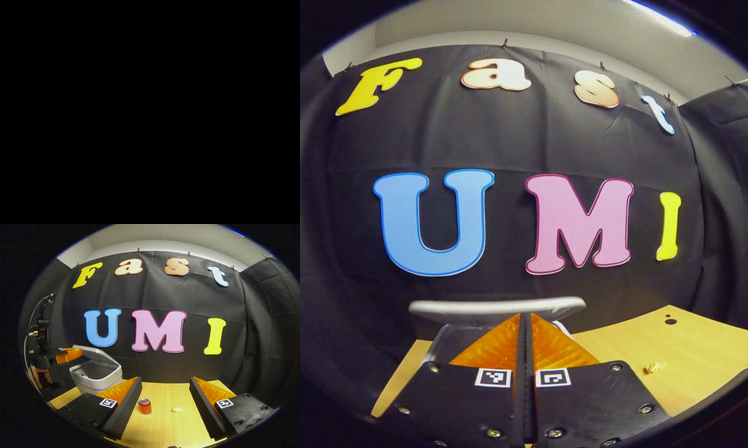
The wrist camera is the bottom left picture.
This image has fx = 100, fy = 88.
[request] Where along the depth axis is the paper at pixel x=177, y=409, counting from the camera, in centimeters? Digits only.
[reply] 44.1
[request] Tell me the distance between point x=156, y=346 and the paper at pixel x=177, y=409. I need it in centimeters. Digits only.
[reply] 54.5
[request] Is point x=156, y=396 at less than 100 cm from the camera?
[reply] Yes
[request] In terms of distance from the camera, does point x=156, y=396 exceed point x=188, y=270?
[reply] No
[request] depth of point x=90, y=294
I need it in centimeters. Digits only.
[reply] 69.0
